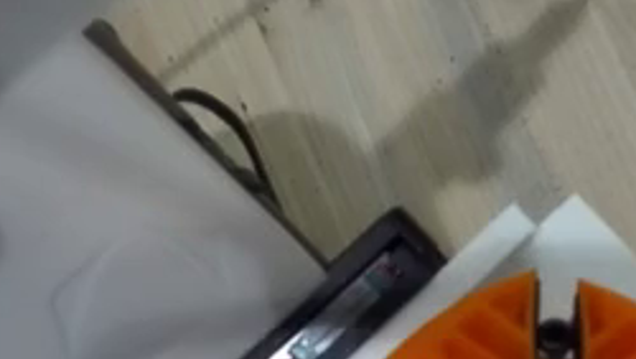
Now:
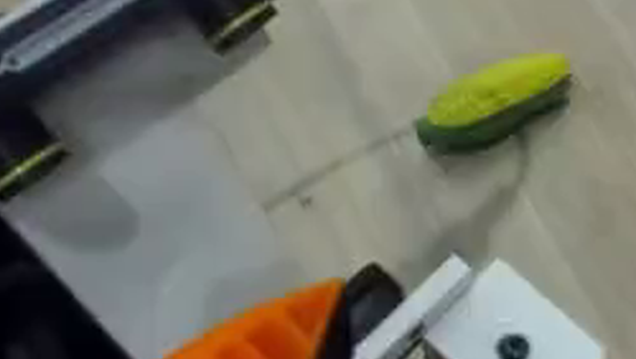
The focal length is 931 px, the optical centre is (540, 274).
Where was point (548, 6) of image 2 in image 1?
out of view
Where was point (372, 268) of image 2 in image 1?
[397, 215]
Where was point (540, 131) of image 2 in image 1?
out of view
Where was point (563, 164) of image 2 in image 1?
out of view
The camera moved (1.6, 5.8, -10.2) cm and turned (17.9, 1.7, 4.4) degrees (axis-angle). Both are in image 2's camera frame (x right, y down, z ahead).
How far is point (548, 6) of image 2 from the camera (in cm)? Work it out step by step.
Match in image 1: out of view, so can't triangulate
Depth by eye: about 55.1 cm
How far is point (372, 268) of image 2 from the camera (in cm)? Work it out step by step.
Match in image 1: (397, 215)
Lens distortion: small
Without the rotation = (397, 215) rotated by (-17.9, -1.7, -4.4) degrees = (371, 524)
Disparity in y = 524 - 268 = 256 px
Pixels from centre = 524 - 274 = 250 px
Depth = (focal length * move down - pixels from centre * move ahead) / disparity = (931 * 5.8 - 250 * (-10.2)) / 256 = (5399.8 - (-2550)) / 256 = 7949.8 / 256 = 31.1 cm
